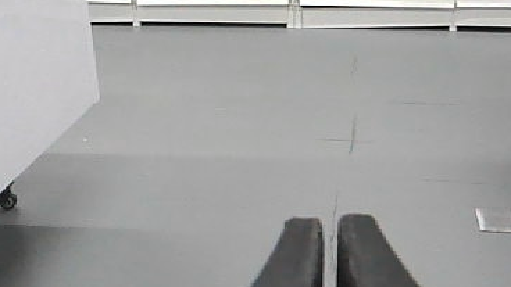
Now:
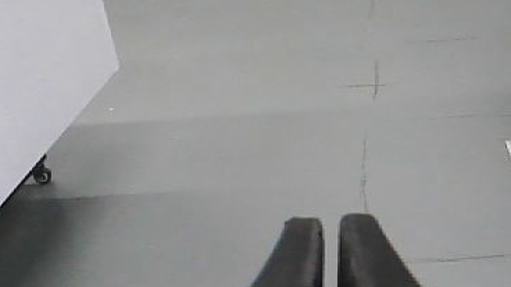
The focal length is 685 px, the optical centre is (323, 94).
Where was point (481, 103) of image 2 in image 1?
[454, 169]
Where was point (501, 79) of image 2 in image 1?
[476, 147]
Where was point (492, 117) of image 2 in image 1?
[464, 183]
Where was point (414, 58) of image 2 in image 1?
[392, 118]
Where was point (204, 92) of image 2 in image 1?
[181, 131]
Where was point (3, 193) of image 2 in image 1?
out of view
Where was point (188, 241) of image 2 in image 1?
[149, 282]
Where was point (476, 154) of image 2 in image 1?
[446, 219]
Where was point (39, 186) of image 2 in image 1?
[3, 211]
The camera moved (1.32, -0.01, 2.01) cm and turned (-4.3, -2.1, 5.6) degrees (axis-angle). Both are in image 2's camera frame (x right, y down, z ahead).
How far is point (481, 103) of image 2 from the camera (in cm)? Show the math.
In image 1: (454, 169)
Lens distortion: small
Without the rotation = (454, 169) rotated by (4.3, 2.1, -5.6) degrees = (484, 103)
Disparity in x = 484 - 481 = 3 px, too small to triangulate
Depth: about 225.2 cm
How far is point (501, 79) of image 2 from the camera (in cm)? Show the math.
In image 1: (476, 147)
Lens distortion: small
Without the rotation = (476, 147) rotated by (4.3, 2.1, -5.6) degrees = (504, 79)
Disparity in x = 504 - 501 = 3 px, too small to triangulate
Depth: about 240.0 cm
